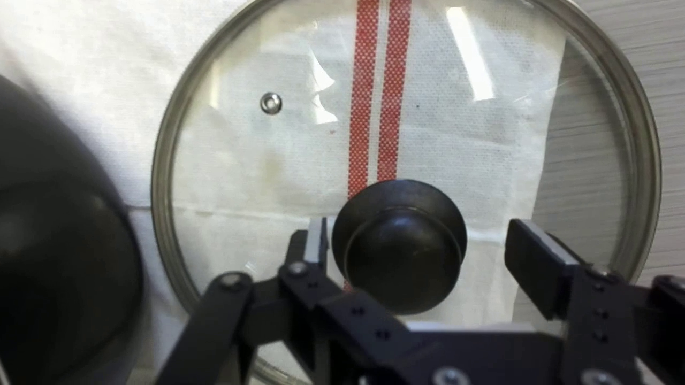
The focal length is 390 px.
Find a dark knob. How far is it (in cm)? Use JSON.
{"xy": [398, 241], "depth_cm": 16.4}
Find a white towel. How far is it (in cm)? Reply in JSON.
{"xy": [98, 55], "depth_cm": 19.3}
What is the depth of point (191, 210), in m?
0.213
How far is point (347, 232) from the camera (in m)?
0.180
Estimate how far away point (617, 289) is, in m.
0.111
